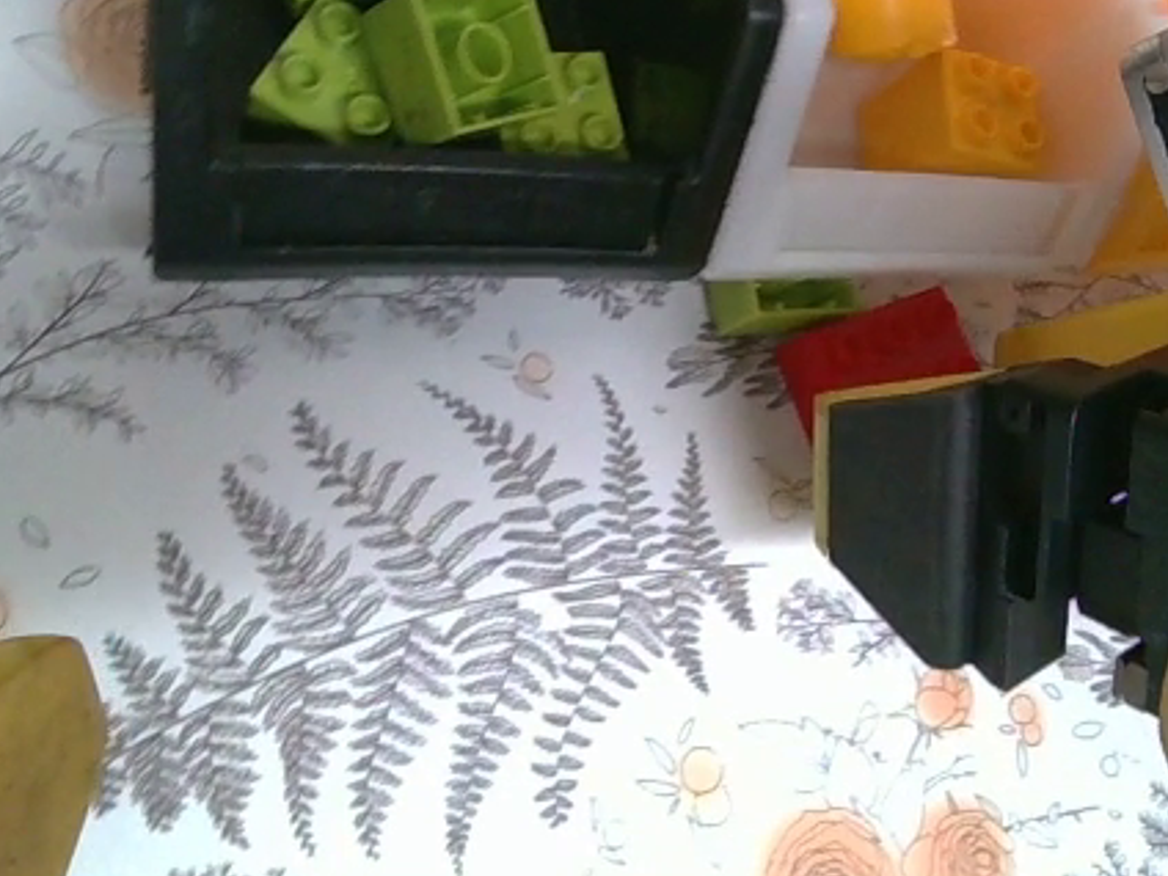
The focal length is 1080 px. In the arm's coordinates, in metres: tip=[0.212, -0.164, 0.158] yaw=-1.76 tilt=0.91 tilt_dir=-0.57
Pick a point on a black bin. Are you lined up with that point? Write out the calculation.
Black bin: pixel (436, 213)
Spot straight below the gripper: (323, 694)
Gap right in the picture ≈ 0.008 m
Gap up in the picture ≈ 0.092 m
Picture right, in the arm's axes = (cos(yaw), sin(yaw)) = (cos(-1.76), sin(-1.76)) = (-0.188, -0.982)
Picture up, in the arm's axes = (-sin(yaw), cos(yaw)) = (0.982, -0.188)
Move = gap right * picture right + gap up * picture up = 0.008 * (-0.188, -0.982) + 0.092 * (0.982, -0.188) = (0.089, -0.025) m
Goal = tip + move = (0.212, -0.164) + (0.089, -0.025) = (0.301, -0.189) m
Length of the move = sqrt(0.089^2 + (-0.025)^2) = 0.092 m
Lined up (within 0.02 m)? 0.092 >= 0.02, so no
